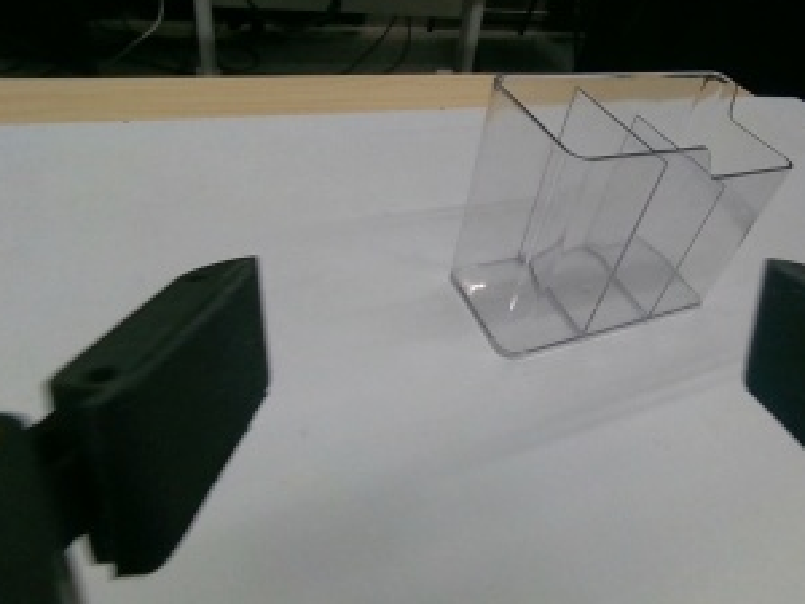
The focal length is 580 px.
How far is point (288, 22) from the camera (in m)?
1.880
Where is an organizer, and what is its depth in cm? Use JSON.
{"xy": [613, 213], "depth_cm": 21.3}
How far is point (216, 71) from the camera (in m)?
1.535
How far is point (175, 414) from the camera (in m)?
0.069
